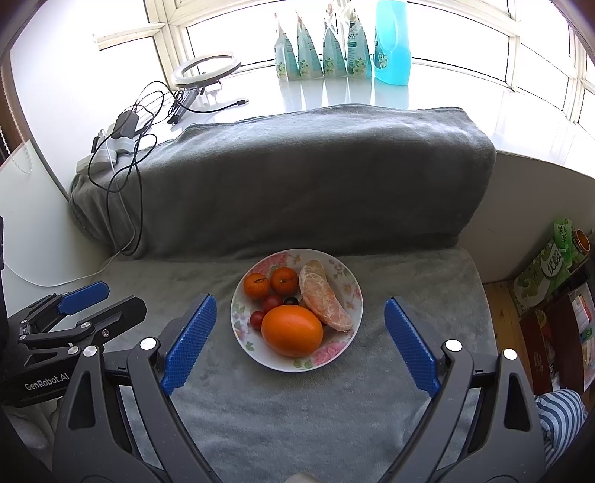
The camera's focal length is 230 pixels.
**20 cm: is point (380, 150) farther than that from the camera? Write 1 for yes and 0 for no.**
1

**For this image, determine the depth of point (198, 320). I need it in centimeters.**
The depth is 9.0 cm.

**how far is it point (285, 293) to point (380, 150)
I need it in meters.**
My estimate is 0.227 m.

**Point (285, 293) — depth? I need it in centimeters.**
The camera is 31.6 cm from point (285, 293).

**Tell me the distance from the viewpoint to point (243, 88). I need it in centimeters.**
It's 52.6 cm away.

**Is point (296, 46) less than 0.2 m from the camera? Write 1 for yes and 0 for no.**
0

